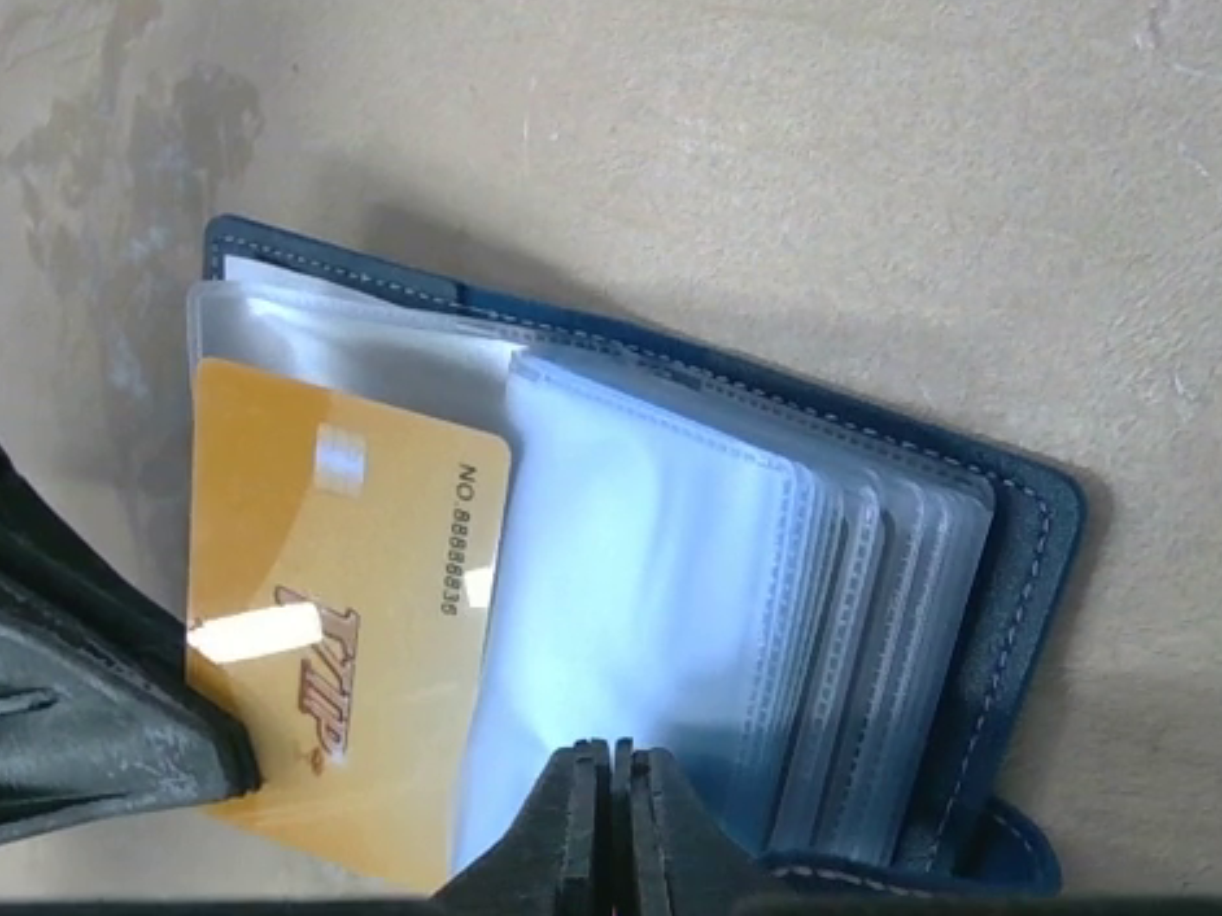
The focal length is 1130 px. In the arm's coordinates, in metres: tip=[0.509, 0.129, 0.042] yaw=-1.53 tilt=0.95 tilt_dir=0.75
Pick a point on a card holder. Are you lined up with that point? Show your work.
Card holder: at (953, 834)
Spot straight below the gripper: (748, 746)
Gap right in the picture ≈ 0.036 m
Gap up in the picture ≈ -0.003 m
Picture right, in the arm's axes = (cos(yaw), sin(yaw)) = (cos(-1.53), sin(-1.53)) = (0.041, -0.999)
Picture up, in the arm's axes = (-sin(yaw), cos(yaw)) = (0.999, 0.041)
Move = gap right · picture right + gap up · picture up = 0.036 · (0.041, -0.999) + (-0.003) · (0.999, 0.041) = (-0.002, -0.036) m
Target = tip + move = (0.509, 0.129) + (-0.002, -0.036) = (0.507, 0.093) m
Length of the move = √((-0.002)² + (-0.036)²) = 0.036 m
Lined up (within 0.02 m)? 0.036 ≥ 0.02, so no
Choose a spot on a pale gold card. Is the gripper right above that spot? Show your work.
Pale gold card: at (348, 489)
Spot straight below the gripper: (748, 746)
Gap right in the picture ≈ -0.048 m
Gap up in the picture ≈ 0.038 m
Picture right, in the arm's axes = (cos(yaw), sin(yaw)) = (cos(-1.53), sin(-1.53)) = (0.041, -0.999)
Picture up, in the arm's axes = (-sin(yaw), cos(yaw)) = (0.999, 0.041)
Move = gap right · picture right + gap up · picture up = -0.048 · (0.041, -0.999) + 0.038 · (0.999, 0.041) = (0.036, 0.050) m
Target = tip + move = (0.509, 0.129) + (0.036, 0.050) = (0.545, 0.179) m
Length of the move = √(0.036² + 0.050²) = 0.062 m
Lined up (within 0.02 m)? 0.062 ≥ 0.02, so no
